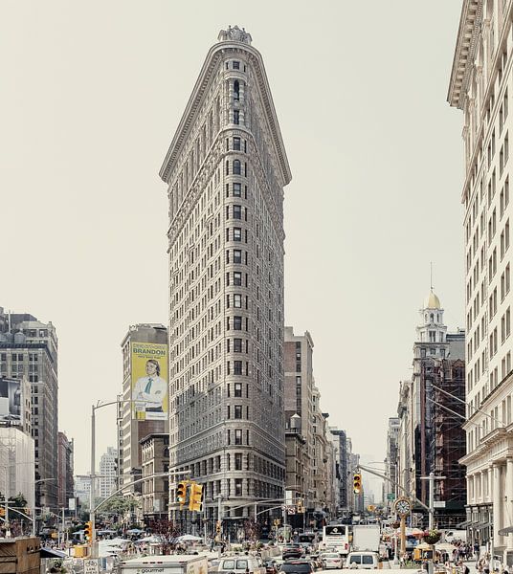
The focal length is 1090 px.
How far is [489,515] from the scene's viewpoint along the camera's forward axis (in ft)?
243

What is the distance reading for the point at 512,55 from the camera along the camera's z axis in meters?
62.0

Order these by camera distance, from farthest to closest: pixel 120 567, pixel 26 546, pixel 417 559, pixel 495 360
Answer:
pixel 495 360
pixel 417 559
pixel 120 567
pixel 26 546

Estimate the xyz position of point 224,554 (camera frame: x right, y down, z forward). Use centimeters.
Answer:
(-212, 1772, 7200)

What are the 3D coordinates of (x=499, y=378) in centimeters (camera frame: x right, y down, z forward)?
(1555, 586, 6969)

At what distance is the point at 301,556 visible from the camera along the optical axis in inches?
3137

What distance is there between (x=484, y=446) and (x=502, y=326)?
27.5ft

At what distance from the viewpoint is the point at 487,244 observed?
2995 inches

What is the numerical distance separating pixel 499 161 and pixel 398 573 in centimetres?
5384

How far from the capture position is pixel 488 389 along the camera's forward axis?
76.6m

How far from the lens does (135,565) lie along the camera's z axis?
103 ft

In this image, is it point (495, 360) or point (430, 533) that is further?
point (495, 360)

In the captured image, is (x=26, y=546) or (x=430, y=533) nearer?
(x=26, y=546)

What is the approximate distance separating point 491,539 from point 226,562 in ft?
77.1

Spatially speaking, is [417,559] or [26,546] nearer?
[26,546]

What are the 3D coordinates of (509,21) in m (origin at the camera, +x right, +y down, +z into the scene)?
(14.90, -15.64, 64.00)

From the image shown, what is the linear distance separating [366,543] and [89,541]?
27302 millimetres

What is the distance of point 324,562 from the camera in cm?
6812

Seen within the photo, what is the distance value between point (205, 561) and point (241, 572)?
1459 cm

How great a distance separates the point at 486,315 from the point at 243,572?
106 ft

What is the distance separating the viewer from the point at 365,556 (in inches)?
2179

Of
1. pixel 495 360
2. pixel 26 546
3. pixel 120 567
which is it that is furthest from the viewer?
pixel 495 360

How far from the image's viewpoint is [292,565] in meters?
56.1
